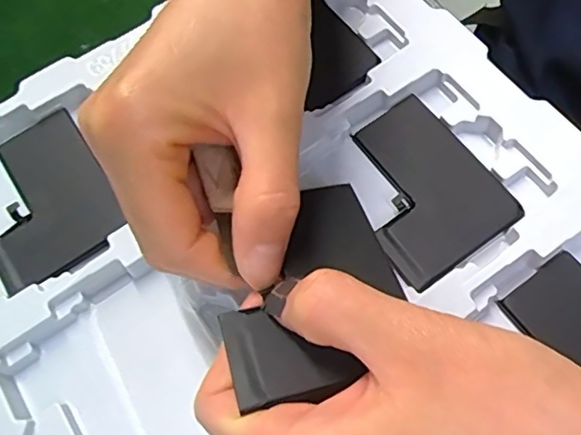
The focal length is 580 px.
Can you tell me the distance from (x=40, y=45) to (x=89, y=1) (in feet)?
0.123

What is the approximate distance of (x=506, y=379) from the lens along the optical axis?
0.135m

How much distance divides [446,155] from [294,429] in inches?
6.06

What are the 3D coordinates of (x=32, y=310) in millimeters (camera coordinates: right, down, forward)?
(-105, 38, 244)

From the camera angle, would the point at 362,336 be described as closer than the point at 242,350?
Yes

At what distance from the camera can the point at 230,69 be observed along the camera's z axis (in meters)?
0.178

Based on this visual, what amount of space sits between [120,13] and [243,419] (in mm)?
252

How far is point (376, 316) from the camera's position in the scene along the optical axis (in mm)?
149

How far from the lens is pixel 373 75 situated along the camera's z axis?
0.270 meters

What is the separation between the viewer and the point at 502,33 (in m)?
0.370

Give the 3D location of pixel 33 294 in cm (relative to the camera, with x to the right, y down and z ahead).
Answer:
(-10.6, 3.2, 24.8)

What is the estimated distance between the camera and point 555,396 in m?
0.132

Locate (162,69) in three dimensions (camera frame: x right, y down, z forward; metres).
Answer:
(-0.038, -0.043, 0.173)

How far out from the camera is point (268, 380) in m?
0.165

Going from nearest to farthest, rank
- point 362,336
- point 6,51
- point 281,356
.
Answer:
point 362,336
point 281,356
point 6,51

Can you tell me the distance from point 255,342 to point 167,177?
0.184 ft

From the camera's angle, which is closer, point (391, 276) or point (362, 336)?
point (362, 336)

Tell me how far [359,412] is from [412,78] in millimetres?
172

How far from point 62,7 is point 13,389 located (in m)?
0.210

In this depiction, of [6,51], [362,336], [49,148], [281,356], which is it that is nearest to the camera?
[362,336]

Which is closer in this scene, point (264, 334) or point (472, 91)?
point (264, 334)

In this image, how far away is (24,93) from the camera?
0.291 meters

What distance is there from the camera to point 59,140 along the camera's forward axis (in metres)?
0.290
